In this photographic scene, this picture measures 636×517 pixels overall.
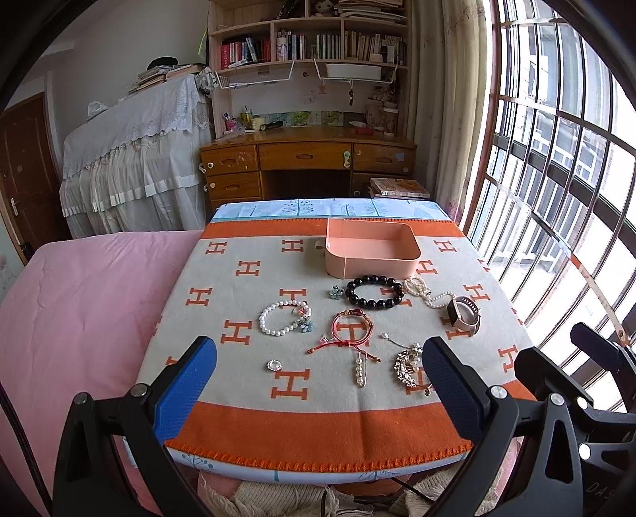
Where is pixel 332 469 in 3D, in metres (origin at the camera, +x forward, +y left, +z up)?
(0.202, -0.018, -0.219)

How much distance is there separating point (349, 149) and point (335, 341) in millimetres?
1080

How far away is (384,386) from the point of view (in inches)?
11.06

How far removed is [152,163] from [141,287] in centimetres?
93.0

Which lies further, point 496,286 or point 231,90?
point 231,90

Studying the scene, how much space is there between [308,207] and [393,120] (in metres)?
1.003

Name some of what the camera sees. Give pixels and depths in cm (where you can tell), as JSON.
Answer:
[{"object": "pale pink strap", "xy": [463, 316], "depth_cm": 35.7}, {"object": "pink bedsheet", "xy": [80, 302]}, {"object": "pearl-studded hair clip", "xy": [361, 372], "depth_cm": 29.5}, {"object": "dark red stone", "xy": [358, 311], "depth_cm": 36.7}, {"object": "small round crystal button", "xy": [273, 365], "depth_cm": 30.7}, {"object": "small blue-green flower charm", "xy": [336, 292], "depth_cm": 39.4}]

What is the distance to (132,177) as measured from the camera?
3.628 ft

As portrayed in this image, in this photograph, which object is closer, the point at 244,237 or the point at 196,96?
the point at 244,237

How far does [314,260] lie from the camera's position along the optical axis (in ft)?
1.564

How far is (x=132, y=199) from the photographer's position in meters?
1.173

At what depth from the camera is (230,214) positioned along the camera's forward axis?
63.3 centimetres

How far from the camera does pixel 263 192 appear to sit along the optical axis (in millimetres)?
1321

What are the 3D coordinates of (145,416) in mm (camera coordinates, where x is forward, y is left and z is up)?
(51, 53, -45)

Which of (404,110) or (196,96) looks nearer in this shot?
(196,96)

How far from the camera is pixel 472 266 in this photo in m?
0.452

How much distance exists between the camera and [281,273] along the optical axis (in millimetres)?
449

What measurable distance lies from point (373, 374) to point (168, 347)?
1.019 ft
